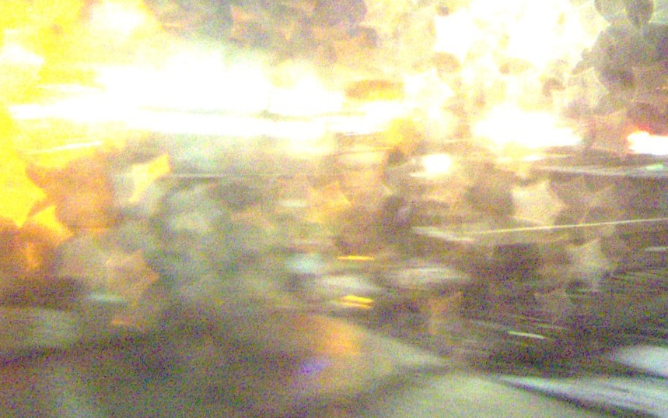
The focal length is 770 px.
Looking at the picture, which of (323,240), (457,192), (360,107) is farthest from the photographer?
(360,107)

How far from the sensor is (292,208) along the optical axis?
27.0 ft

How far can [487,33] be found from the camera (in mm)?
12440

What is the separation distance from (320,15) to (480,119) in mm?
22347

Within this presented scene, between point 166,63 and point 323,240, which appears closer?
point 323,240

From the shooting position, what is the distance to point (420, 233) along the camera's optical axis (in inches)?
375

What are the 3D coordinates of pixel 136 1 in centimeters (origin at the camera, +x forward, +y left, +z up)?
(2851, 712, 732)

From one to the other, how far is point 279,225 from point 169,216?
40.5 inches

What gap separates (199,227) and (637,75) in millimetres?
57634

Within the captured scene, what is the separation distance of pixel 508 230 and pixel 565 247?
0.87 meters

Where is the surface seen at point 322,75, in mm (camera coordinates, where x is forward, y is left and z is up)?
(34712, 467, 5826)

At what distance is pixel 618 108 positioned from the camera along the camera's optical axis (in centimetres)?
5674

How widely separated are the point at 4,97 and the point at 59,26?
80.1ft

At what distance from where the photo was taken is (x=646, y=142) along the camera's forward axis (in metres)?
28.5

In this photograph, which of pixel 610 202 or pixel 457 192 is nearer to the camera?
pixel 457 192

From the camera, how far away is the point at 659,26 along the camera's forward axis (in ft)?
169

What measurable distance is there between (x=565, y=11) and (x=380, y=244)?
3889 cm

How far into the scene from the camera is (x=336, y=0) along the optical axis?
3766 centimetres

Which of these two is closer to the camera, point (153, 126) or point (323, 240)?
point (323, 240)

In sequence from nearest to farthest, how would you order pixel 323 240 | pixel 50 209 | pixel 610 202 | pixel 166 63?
pixel 50 209 < pixel 323 240 < pixel 610 202 < pixel 166 63

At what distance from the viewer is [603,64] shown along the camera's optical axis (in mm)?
70255

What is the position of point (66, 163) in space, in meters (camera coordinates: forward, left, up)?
(9.85, 3.22, 0.55)

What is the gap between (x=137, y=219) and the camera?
738cm
